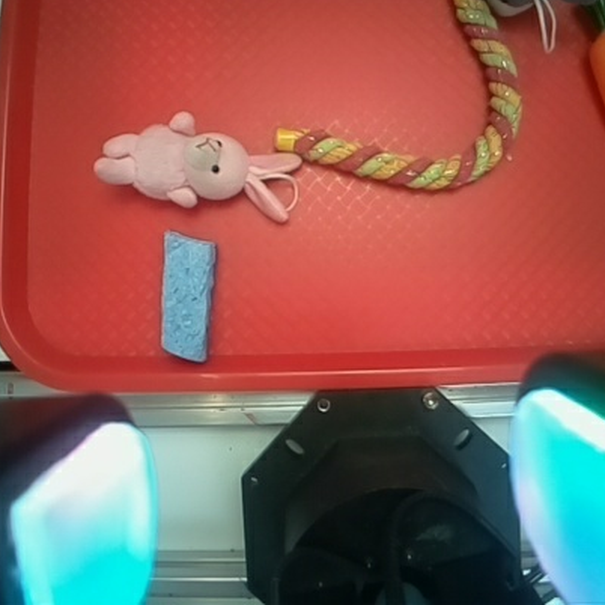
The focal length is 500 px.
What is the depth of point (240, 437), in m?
0.300
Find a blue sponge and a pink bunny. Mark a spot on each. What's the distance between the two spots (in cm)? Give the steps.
Blue sponge: pixel (190, 294), depth ≈ 28.2 cm
Pink bunny: pixel (190, 163), depth ≈ 28.2 cm
Offset in the image plane ≈ 7.5 cm
Depth offset = 28.2 - 28.2 = 0.0 cm
Distance = √(offset in the image plane² + depth offset²) = √(7.5² + 0.0²) = 7.5 cm
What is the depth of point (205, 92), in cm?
30.9
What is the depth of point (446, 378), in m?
0.282
